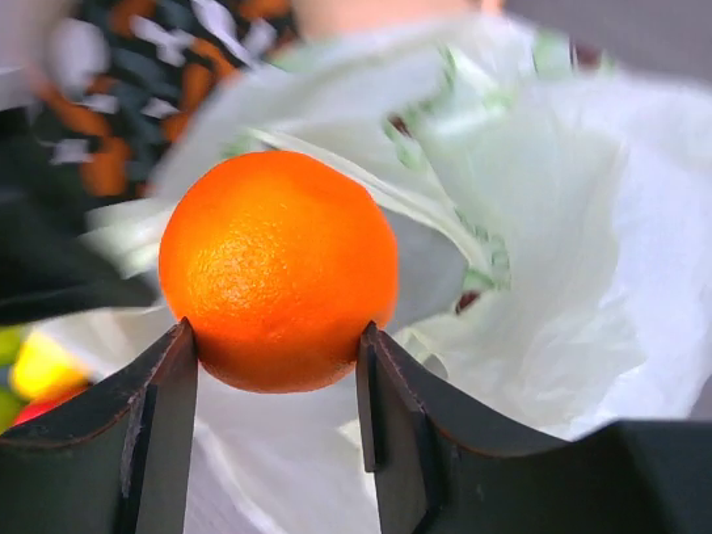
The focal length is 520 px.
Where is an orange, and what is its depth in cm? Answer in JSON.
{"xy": [279, 249], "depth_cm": 13.2}
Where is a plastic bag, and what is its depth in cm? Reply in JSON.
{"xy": [559, 167], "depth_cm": 27.7}
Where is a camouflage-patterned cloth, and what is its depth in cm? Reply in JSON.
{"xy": [180, 26], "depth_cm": 35.2}
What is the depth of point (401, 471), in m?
0.093
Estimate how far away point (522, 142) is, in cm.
27.8
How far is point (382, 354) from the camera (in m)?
0.121
